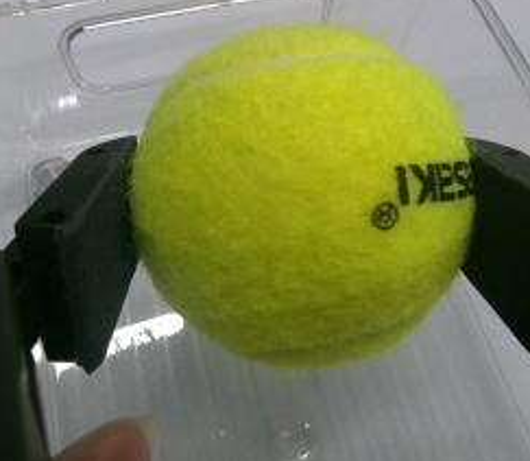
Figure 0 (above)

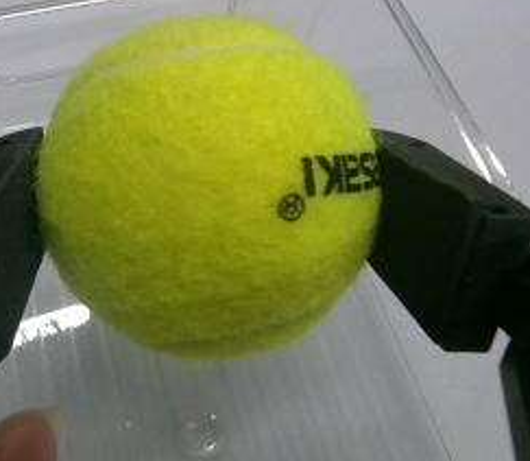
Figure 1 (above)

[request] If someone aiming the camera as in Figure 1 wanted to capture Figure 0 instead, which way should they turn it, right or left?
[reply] Left
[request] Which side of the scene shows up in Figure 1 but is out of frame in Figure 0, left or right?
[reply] Right
